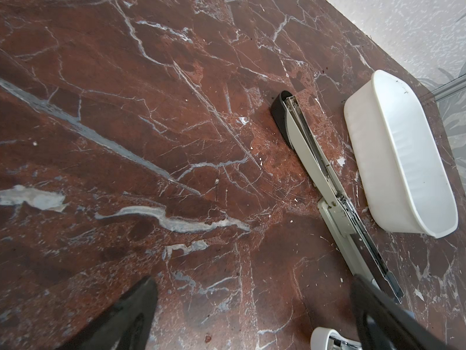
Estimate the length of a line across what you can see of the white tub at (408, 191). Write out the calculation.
Physical span ≈ 21.2 cm
Opposite edges: (369, 81), (422, 232)
Span in pixels = √((422 − 369)² + (232 − 81)²) = 160 px
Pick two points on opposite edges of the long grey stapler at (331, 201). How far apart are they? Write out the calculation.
Physical span ≈ 3.7 cm
Opposite edges: (319, 209), (346, 194)
Span in pixels = √((346 − 319)² + (209 − 194)²) = 31 px
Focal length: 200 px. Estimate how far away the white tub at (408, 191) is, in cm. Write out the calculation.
Depth = focal length × physical span ÷ span in pixels = 200 × 21.2 ÷ 160 = 26.5 cm
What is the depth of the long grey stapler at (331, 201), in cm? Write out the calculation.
Depth = focal length × physical span ÷ span in pixels = 200 × 3.7 ÷ 31 = 23.9 cm
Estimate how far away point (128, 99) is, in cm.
17.4
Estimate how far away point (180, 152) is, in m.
0.18
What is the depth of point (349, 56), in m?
0.42
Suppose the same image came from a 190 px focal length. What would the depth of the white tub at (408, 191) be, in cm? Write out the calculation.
Depth = focal length × physical span ÷ span in pixels = 190 × 21.2 ÷ 160 = 25.2 cm
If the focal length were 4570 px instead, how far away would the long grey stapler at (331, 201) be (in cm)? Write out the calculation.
Depth = focal length × physical span ÷ span in pixels = 4570 × 3.7 ÷ 31 = 545.5 cm
